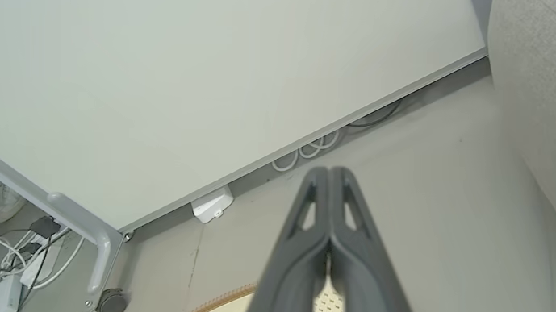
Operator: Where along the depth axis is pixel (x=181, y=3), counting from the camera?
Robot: 64.8 cm.
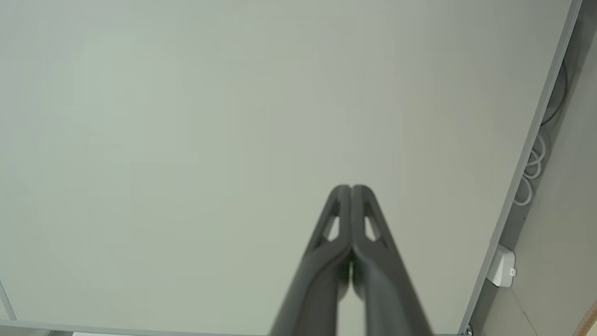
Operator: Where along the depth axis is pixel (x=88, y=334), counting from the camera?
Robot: 110.6 cm.
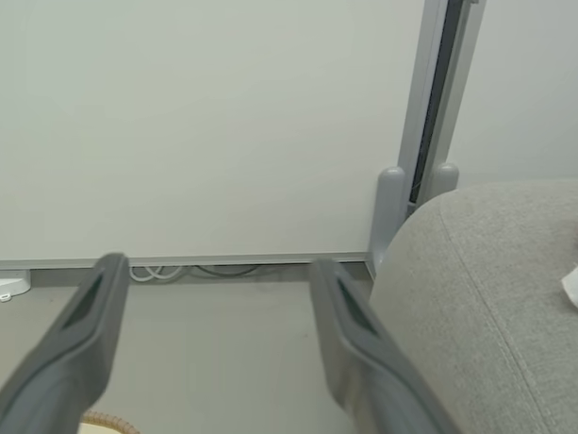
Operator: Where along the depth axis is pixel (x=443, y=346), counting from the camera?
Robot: 35.1 cm.
